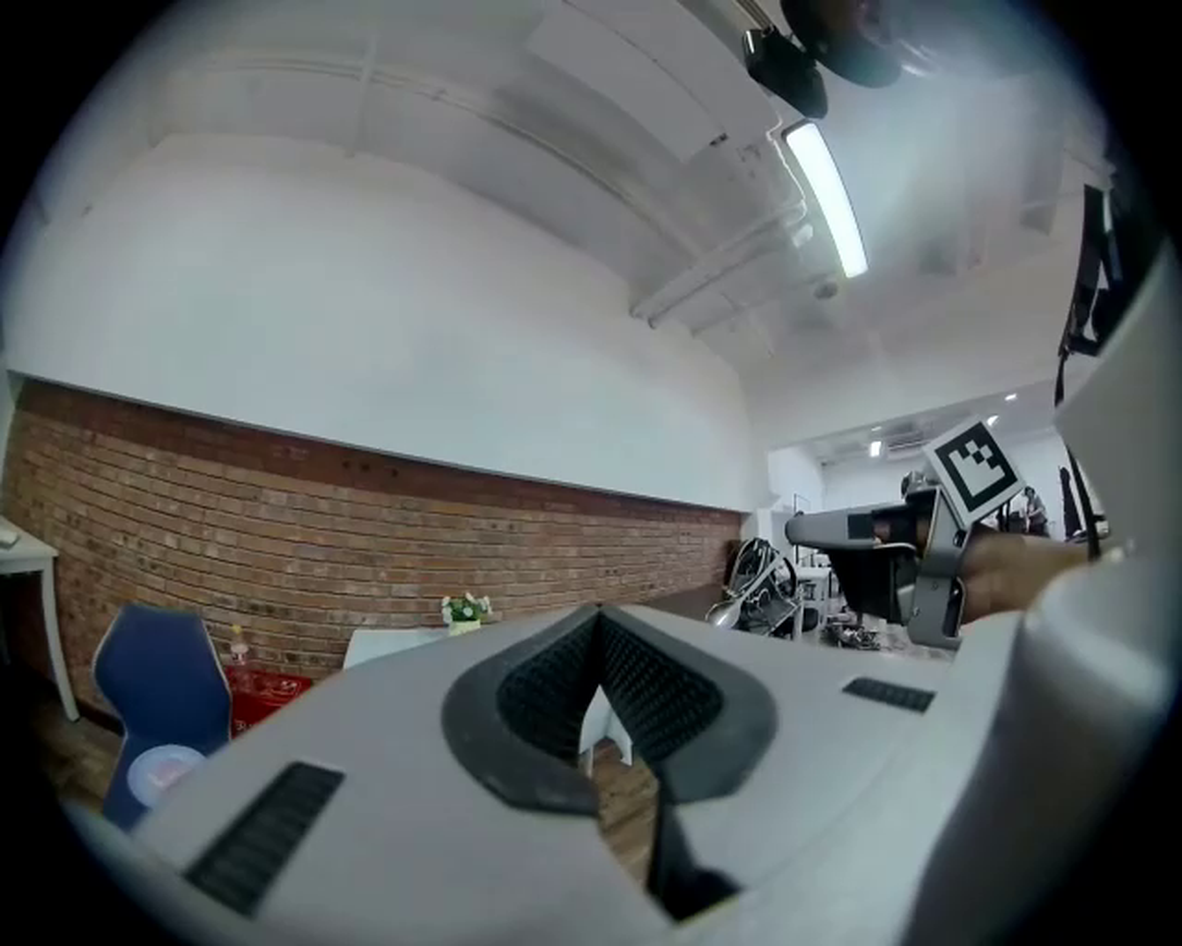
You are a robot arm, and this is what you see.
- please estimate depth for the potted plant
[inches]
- 35.0 inches.
